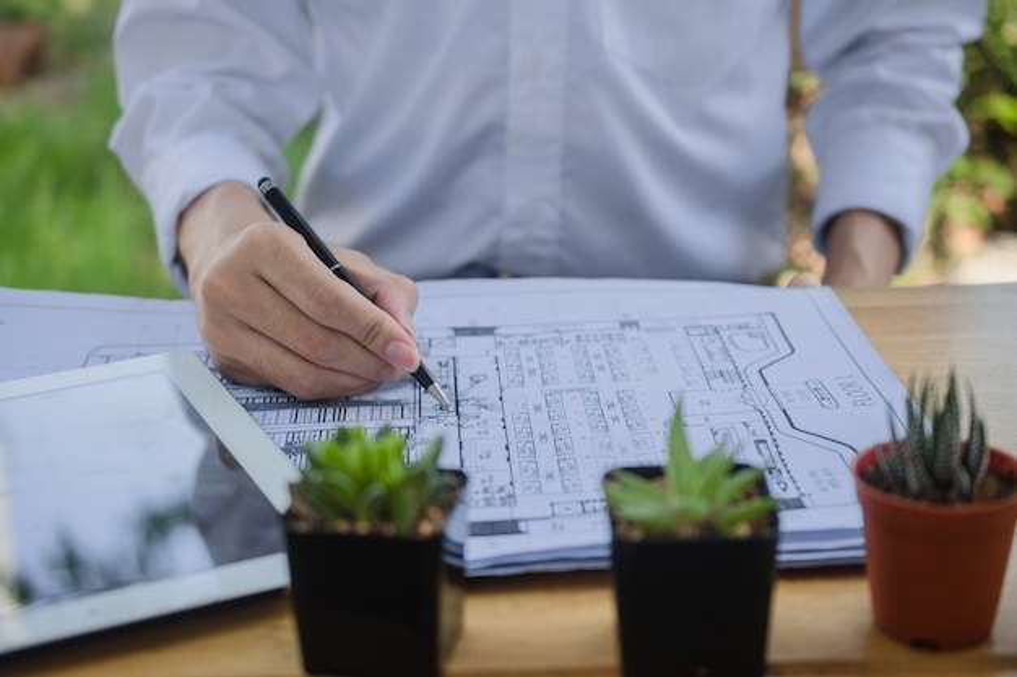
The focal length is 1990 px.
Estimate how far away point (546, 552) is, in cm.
78.2
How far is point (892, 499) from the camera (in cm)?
72.2
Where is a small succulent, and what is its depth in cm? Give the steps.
Location: (689, 494)
Edge pixels: (605, 495), (774, 499)
Apparent span = √((774 - 605)² + (499 - 495)²) = 169 px
Actual span ≈ 6.0 cm
Depth = focal length · actual span / apparent span = 1990 · 6.0 / 169 = 70.7 cm
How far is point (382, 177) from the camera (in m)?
1.241
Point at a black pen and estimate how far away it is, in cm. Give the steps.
Location: (335, 268)
Edge pixels: (262, 179), (450, 409)
Apparent span = √((450 - 262)² + (409 - 179)²) = 297 px
Actual span ≈ 14.3 cm
Depth = focal length · actual span / apparent span = 1990 · 14.3 / 297 = 95.8 cm
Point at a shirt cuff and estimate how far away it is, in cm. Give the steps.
Location: (197, 179)
Edge pixels: (156, 242), (241, 143)
Apparent span = √((241 - 156)² + (242 - 143)²) = 130 px
Actual span ≈ 7.2 cm
Depth = focal length · actual span / apparent span = 1990 · 7.2 / 130 = 110.2 cm
